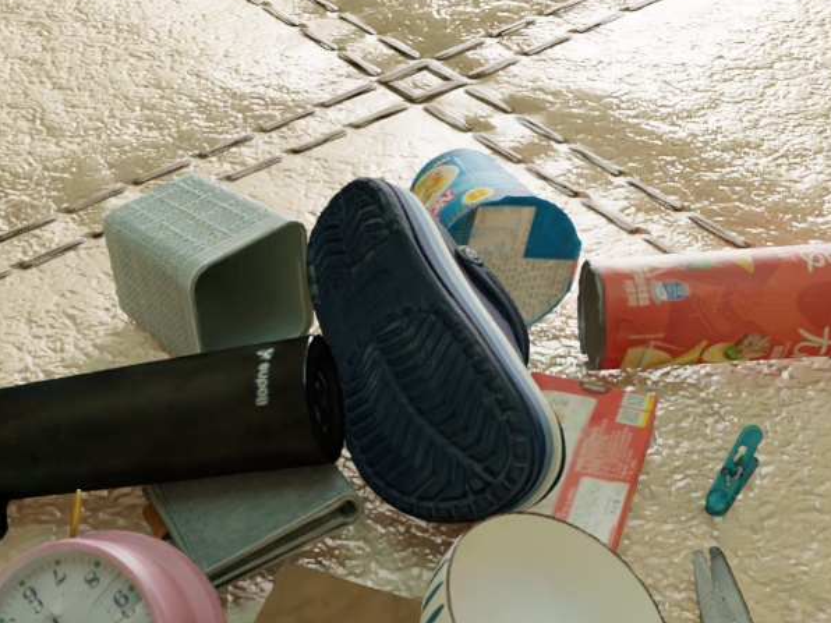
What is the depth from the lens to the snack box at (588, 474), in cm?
70.5
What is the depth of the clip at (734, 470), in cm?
70.2
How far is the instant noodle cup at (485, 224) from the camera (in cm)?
82.9
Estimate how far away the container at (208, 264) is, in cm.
82.2
